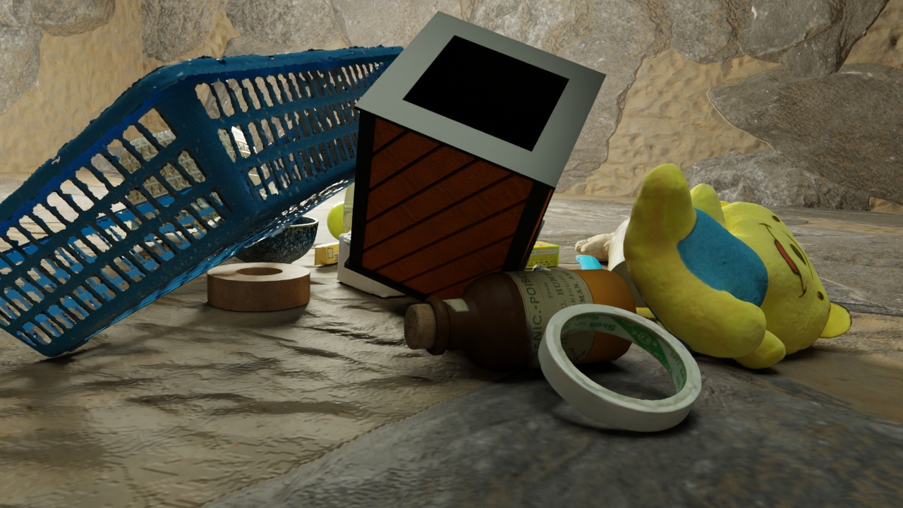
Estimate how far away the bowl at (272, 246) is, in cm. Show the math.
Edge pixels: (241, 262), (316, 220)
Actual span ≈ 10.1 cm
Span in the image = sqrt((316 - 241)^2 + (262 - 220)^2) = 86 px
Focal length ≈ 650 px
Distance from the camera = focal length * actual span / span in the image = 650 * 10.1 / 86 = 76.3 cm
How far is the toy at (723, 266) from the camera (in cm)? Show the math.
Edge pixels: (650, 171), (783, 358)
Actual span ≈ 17.9 cm
Span in the image = sqrt((783 - 650)^2 + (358 - 171)^2) = 229 px
Distance from the camera = focal length * actual span / span in the image = 650 * 17.9 / 229 = 50.8 cm
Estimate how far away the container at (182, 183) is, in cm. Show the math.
Edge pixels: (129, 192), (277, 192)
Actual span ≈ 20.4 cm
Span in the image = 277 - 129 = 148 px
Distance from the camera = focal length * actual span / span in the image = 650 * 20.4 / 148 = 89.6 cm
